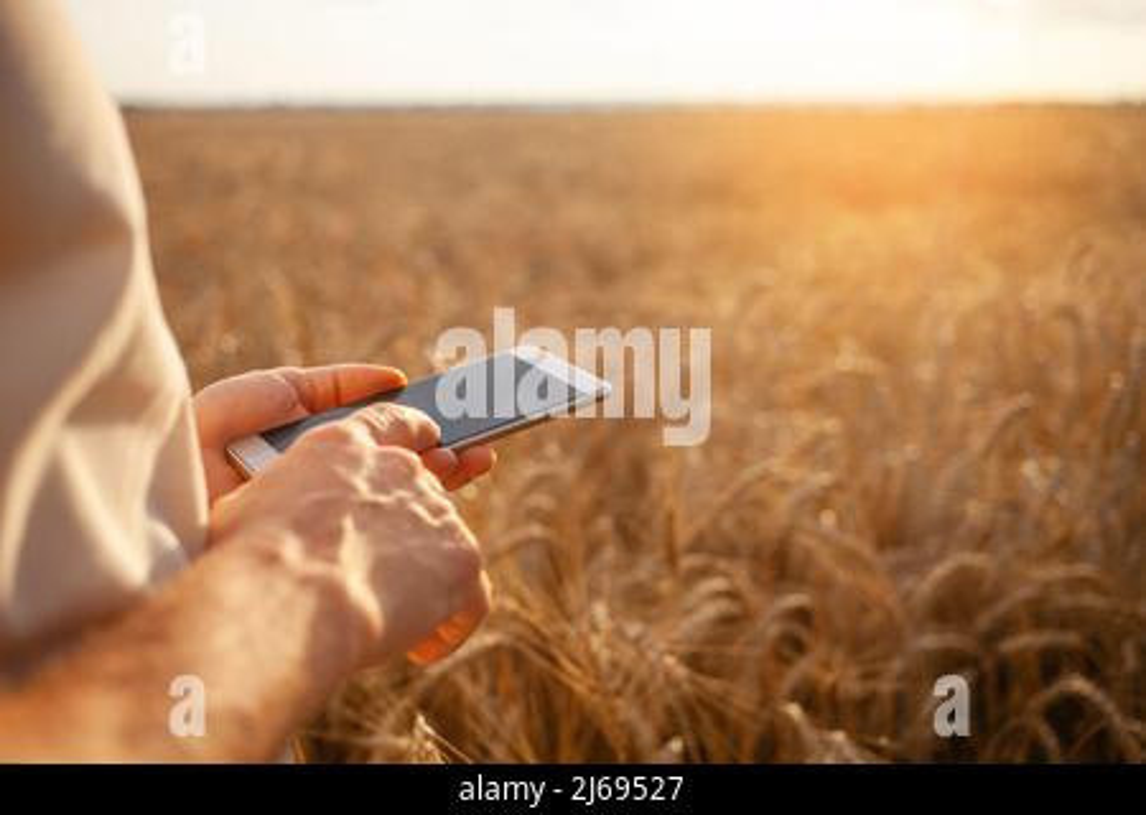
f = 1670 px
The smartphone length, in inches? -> 5.5
